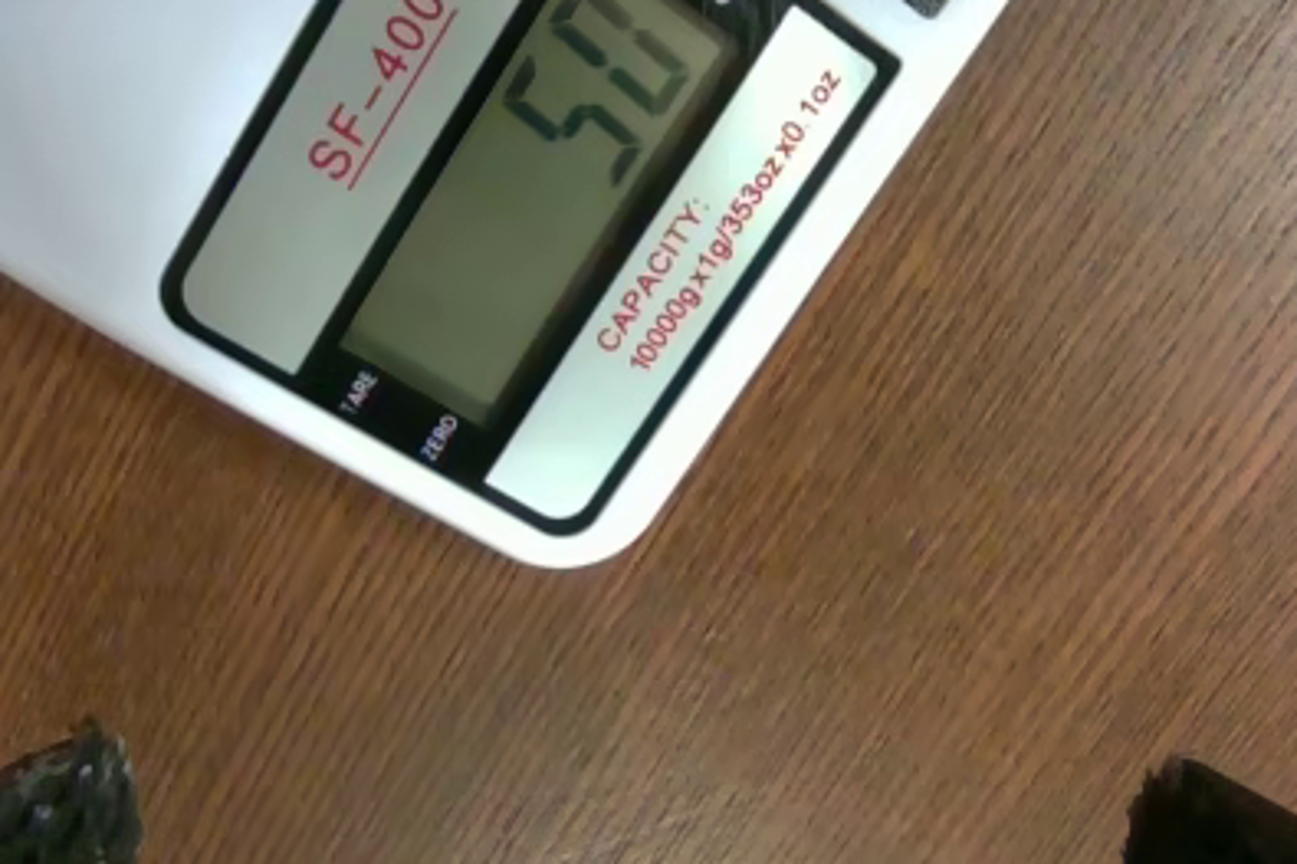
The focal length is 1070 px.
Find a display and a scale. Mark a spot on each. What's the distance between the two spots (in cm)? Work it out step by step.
Display: at (618, 64), depth ≈ 11.6 cm
Scale: at (421, 119), depth ≈ 11.5 cm
Gap in the image plane ≈ 2.2 cm
Depth gap = 11.6 - 11.5 = 0.1 cm
Distance = sqrt(gap in the image plane^2 + depth gap^2) = sqrt(2.2^2 + 0.1^2) = 2.2 cm
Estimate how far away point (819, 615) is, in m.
0.15
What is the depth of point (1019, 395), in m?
0.14
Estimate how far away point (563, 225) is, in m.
0.12
